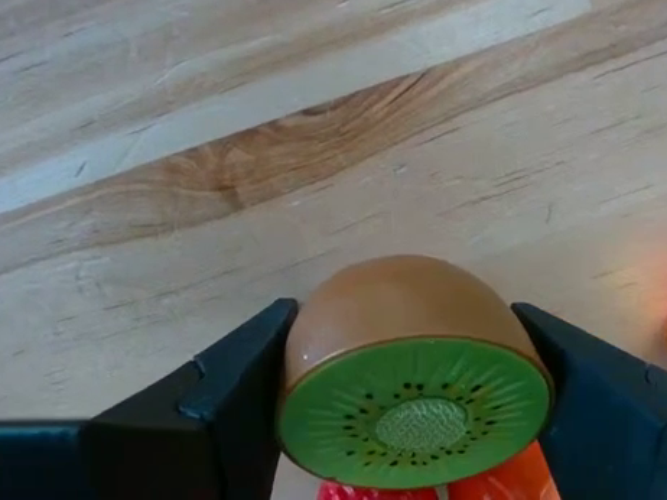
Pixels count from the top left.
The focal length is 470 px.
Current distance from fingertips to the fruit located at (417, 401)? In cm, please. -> approximately 3.3 centimetres
